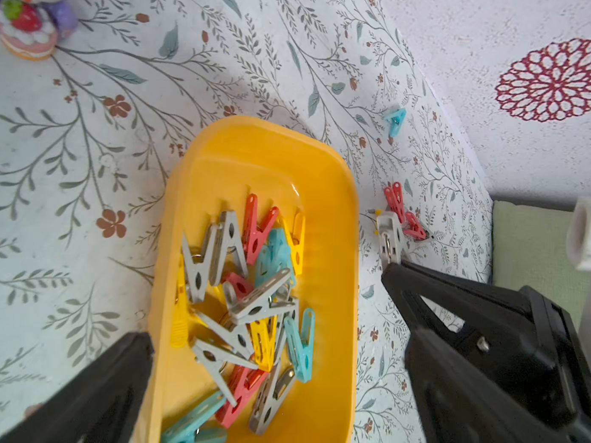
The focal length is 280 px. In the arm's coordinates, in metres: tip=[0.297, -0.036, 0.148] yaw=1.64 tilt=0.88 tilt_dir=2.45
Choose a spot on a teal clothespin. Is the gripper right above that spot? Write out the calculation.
Teal clothespin: at (393, 119)
Spot straight below the gripper: (155, 280)
Error right in the picture ~ 0.340 m
Error up in the picture ~ 0.188 m
Picture right, in the arm's axes = (cos(yaw), sin(yaw)) = (cos(1.64), sin(1.64)) = (-0.069, 0.998)
Picture up, in the arm's axes = (-sin(yaw), cos(yaw)) = (-0.998, -0.069)
Move = error right * picture right + error up * picture up = 0.340 * (-0.069, 0.998) + 0.188 * (-0.998, -0.069) = (-0.211, 0.326) m
Goal = tip + move = (0.297, -0.036) + (-0.211, 0.326) = (0.086, 0.290) m
Distance to move = sqrt((-0.211)**2 + 0.326**2) = 0.388 m
Lined up (within 0.02 m)? 0.388 >= 0.02, so no
